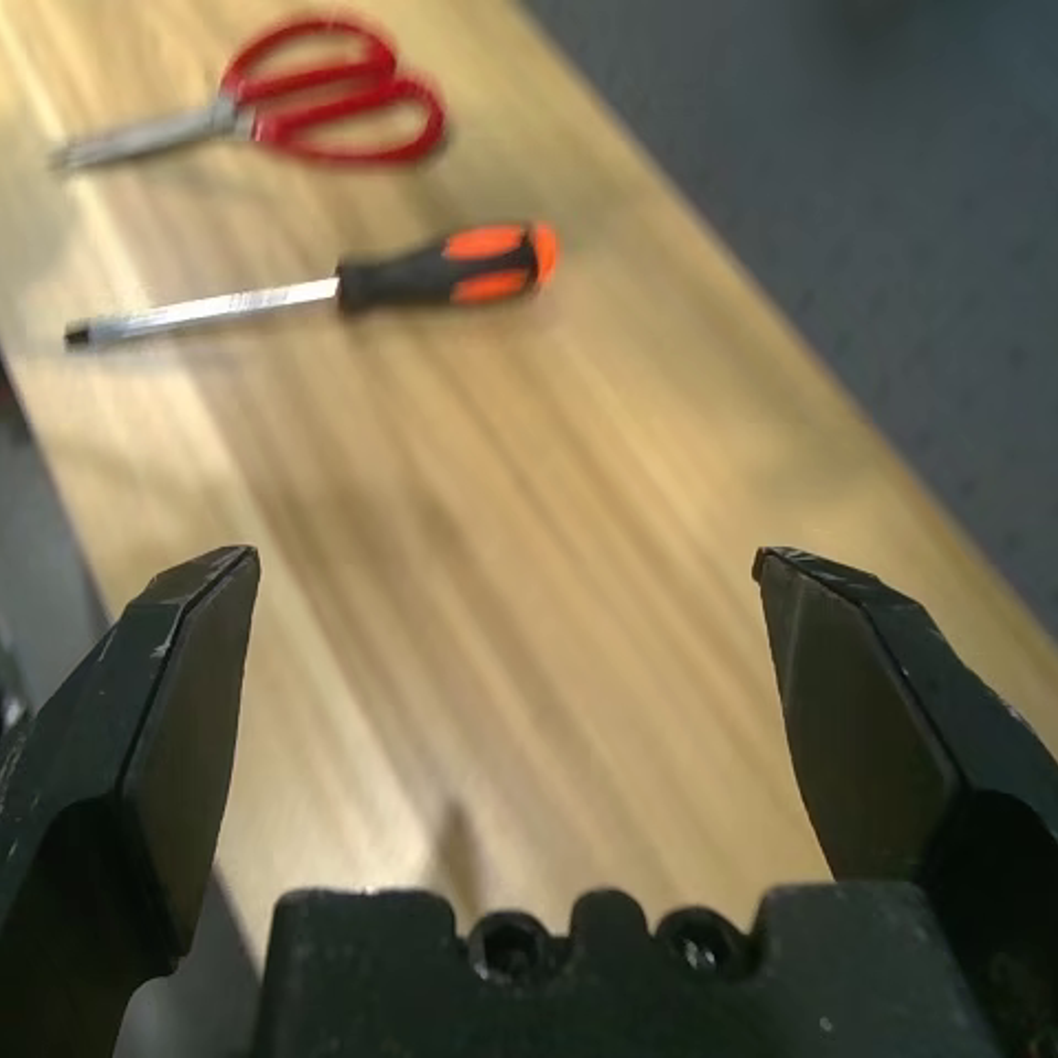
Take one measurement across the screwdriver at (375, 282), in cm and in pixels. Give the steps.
Real size ≈ 17.9 cm
Edge pixels: (66, 334), (555, 252)
Apparent size = sqrt((555 - 66)^2 + (334 - 252)^2) = 496 px
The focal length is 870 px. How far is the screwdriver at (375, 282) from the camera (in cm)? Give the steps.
Distance = focal length * real size / apparent size = 870 * 17.9 / 496 = 31.4 cm
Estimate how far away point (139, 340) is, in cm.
29.5
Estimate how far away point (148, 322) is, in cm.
29.6
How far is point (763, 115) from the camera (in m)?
0.33
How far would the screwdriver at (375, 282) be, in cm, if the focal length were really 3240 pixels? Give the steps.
Distance = focal length * real size / apparent size = 3240 * 17.9 / 496 = 116.9 cm
